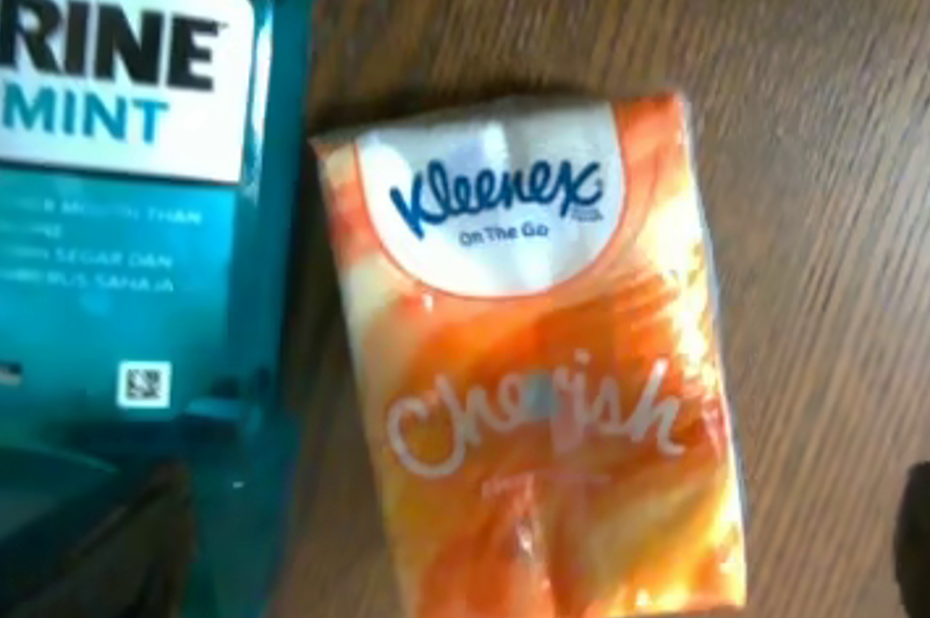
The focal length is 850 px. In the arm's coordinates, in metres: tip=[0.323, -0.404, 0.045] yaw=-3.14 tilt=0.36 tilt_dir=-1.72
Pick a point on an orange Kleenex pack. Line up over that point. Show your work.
Orange Kleenex pack: at (522, 244)
Going straight down, the gripper lands at: (530, 434)
Error right in the image ≈ -0.001 m
Error up in the image ≈ 0.027 m
Image right, in the arm's axes = (cos(yaw), sin(yaw)) = (cos(-3.14), sin(-3.14)) = (-1.000, -0.002)
Image up, in the arm's axes = (-sin(yaw), cos(yaw)) = (0.002, -1.000)
Move = error right × image right + error up × image up = -0.001 × (-1.000, -0.002) + 0.027 × (0.002, -1.000) = (0.001, -0.027) m
New position = tip + move = (0.323, -0.404) + (0.001, -0.027) = (0.324, -0.431) m
Distance to move = √(0.001² + (-0.027)²) = 0.027 m
Already lined up (within 0.02 m)? 0.027 ≥ 0.02, so no
